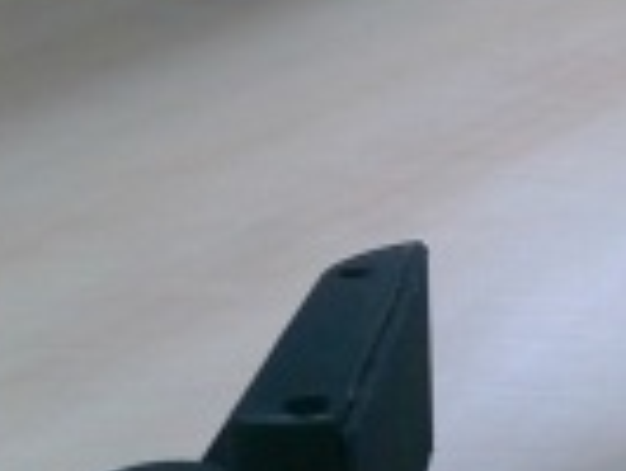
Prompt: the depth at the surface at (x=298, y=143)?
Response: 16.8 cm

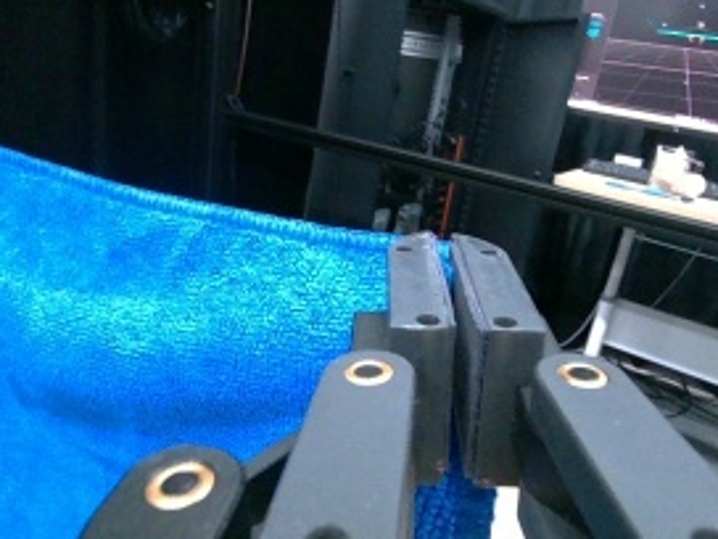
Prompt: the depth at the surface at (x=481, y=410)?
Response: 8.0 cm

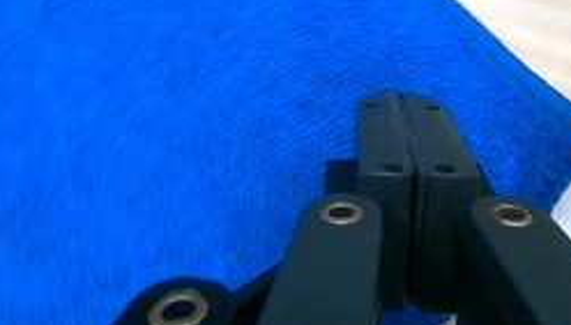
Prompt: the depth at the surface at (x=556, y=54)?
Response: 11.9 cm

